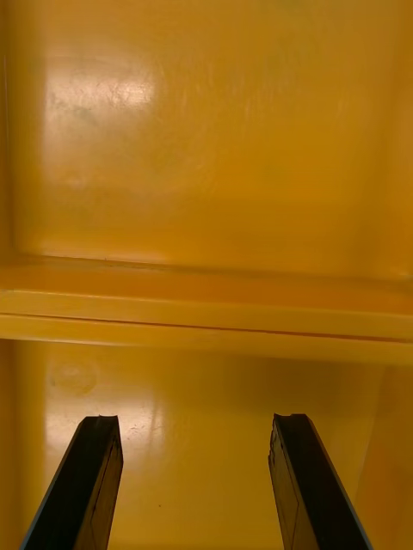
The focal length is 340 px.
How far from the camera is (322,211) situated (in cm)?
24.5

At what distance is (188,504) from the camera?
0.984 ft

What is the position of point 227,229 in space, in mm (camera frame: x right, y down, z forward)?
(21, -27, 246)

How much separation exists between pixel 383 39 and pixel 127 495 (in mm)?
405

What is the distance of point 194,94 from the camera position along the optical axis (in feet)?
0.74

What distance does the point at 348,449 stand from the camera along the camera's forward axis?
0.956 feet

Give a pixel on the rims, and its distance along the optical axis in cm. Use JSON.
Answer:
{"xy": [207, 313], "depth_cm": 19.3}

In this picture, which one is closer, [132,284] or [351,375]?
[132,284]

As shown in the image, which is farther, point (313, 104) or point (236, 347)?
point (313, 104)

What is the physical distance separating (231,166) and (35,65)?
144 mm

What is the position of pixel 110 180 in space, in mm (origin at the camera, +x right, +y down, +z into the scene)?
(-61, -61, 236)

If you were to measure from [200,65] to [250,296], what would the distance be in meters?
0.15

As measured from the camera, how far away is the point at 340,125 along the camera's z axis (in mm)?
232

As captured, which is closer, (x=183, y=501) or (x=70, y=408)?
(x=70, y=408)

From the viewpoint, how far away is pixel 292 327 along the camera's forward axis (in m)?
0.20

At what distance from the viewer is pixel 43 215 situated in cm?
24.1

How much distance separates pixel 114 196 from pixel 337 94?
16.8cm

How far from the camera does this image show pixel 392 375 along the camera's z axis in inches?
10.57
